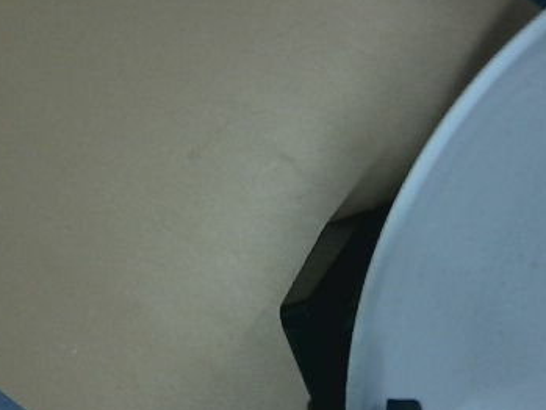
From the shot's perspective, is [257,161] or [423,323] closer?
[423,323]

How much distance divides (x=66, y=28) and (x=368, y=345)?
0.482 feet

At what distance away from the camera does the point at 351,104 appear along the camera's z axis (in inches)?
8.94

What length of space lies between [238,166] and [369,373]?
0.094 m

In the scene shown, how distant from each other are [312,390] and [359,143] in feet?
0.297

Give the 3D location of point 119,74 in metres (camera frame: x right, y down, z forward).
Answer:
(-0.050, -0.043, 0.240)

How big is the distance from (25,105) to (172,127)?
0.171ft

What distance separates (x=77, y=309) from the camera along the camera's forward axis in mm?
265

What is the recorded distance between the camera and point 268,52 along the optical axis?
0.749 feet

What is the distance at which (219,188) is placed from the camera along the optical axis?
0.243m

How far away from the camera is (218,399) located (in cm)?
26.2

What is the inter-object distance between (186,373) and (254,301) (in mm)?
38

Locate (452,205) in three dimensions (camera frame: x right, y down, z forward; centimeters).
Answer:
(4.4, 0.0, 17.5)

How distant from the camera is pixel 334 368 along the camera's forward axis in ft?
0.550

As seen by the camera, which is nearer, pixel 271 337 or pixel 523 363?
pixel 523 363

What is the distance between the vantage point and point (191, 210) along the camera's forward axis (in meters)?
0.247

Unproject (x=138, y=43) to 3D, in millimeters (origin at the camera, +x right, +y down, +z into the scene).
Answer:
(-44, -53, 236)

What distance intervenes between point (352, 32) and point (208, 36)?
0.046 metres

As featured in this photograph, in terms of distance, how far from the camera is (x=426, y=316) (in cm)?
18.0

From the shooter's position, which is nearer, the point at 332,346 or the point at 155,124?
the point at 332,346

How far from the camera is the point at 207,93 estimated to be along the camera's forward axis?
236mm

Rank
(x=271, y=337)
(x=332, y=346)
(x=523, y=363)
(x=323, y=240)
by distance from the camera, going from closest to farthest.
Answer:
1. (x=332, y=346)
2. (x=523, y=363)
3. (x=323, y=240)
4. (x=271, y=337)

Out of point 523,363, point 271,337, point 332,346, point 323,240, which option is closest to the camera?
point 332,346
